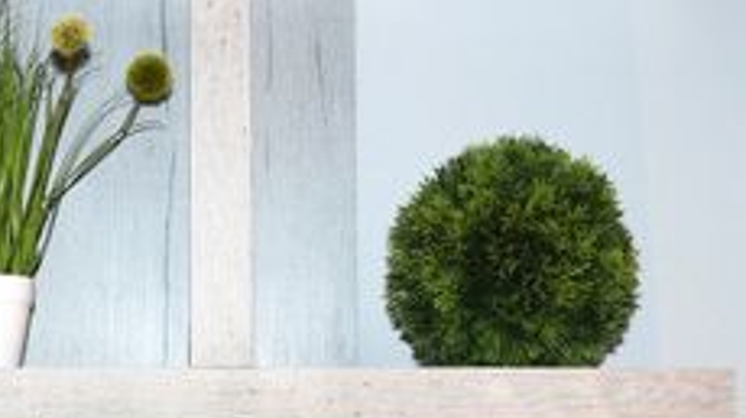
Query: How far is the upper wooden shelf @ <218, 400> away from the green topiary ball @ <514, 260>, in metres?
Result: Around 0.29 meters, point to point.
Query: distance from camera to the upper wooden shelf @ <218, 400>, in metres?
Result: Maybe 2.30 meters.
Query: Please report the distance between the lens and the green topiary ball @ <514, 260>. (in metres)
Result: I'd estimate 2.35 meters.
